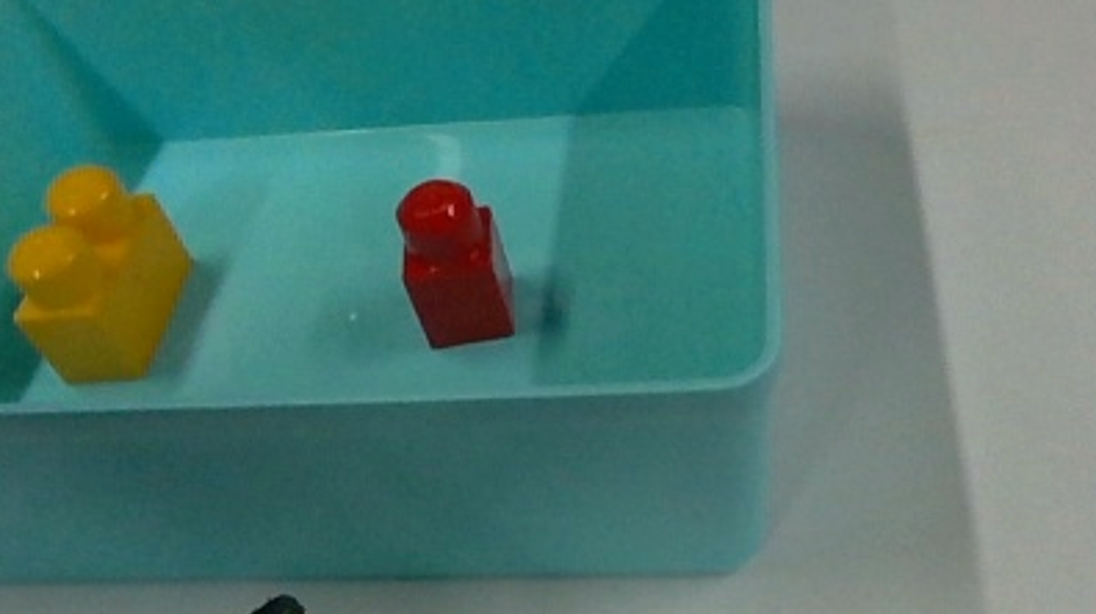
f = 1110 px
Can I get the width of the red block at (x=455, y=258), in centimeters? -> 3.1cm
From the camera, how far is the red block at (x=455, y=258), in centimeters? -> Around 36.1cm.
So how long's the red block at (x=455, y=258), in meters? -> I make the red block at (x=455, y=258) about 0.056m.
